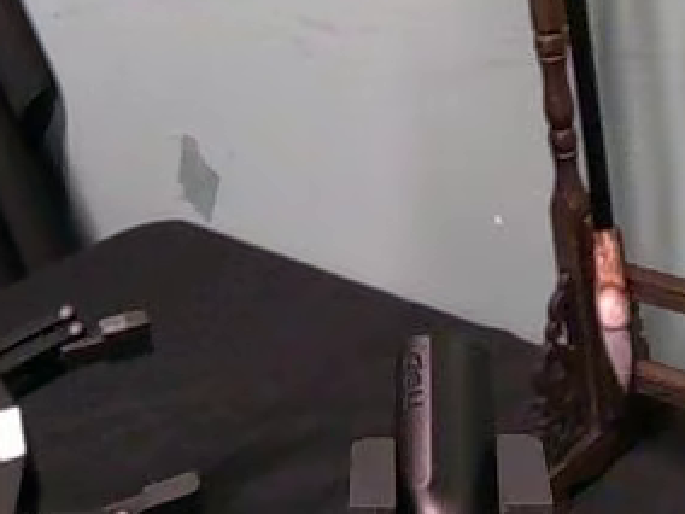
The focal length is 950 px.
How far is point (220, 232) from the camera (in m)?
0.780
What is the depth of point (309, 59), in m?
0.597
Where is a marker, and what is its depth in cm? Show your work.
Pixel: (452, 486)
Opposite edges: (396, 499), (497, 495)
Span in the image = sqrt((497 - 396)**2 + (499 - 495)**2) = 101 px
Actual span ~ 1.6 cm
Depth = focal length * actual span / span in the image = 950 * 1.6 / 101 = 15.0 cm
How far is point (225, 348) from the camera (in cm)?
60.7
